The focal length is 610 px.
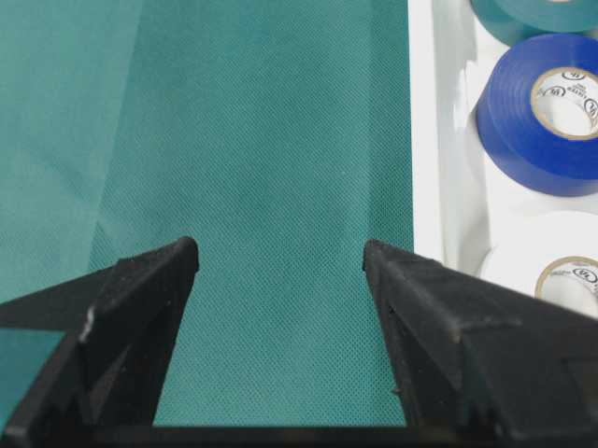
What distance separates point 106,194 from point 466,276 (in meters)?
0.20

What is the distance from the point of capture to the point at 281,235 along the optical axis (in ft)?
0.88

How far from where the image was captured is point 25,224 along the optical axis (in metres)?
0.27

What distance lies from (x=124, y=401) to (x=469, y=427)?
0.06m

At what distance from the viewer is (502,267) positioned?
24.3cm

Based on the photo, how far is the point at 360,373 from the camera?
0.25 meters

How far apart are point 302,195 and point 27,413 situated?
0.677 feet

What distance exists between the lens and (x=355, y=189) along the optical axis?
0.908 ft

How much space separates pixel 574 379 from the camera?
7.9cm

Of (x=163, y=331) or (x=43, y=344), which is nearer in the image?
(x=43, y=344)

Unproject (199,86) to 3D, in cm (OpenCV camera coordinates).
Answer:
(-4.6, -7.1, 29.5)

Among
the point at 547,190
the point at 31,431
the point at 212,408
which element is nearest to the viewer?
the point at 31,431

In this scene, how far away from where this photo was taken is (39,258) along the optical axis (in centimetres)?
26.4

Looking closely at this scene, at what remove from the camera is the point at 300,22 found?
0.31m

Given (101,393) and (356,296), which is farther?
(356,296)

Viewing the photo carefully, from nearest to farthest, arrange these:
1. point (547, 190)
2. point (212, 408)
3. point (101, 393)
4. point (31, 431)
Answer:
point (31, 431)
point (101, 393)
point (212, 408)
point (547, 190)

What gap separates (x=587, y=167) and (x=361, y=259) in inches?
4.08

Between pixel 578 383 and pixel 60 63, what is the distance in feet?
0.94

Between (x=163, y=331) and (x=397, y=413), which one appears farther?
(x=397, y=413)

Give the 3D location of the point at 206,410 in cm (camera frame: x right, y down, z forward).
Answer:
(-3.5, 7.1, 24.3)

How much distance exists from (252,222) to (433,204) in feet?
0.27

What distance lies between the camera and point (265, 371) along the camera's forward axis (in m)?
0.25

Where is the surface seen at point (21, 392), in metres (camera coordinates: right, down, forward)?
(-0.035, 0.020, 0.077)
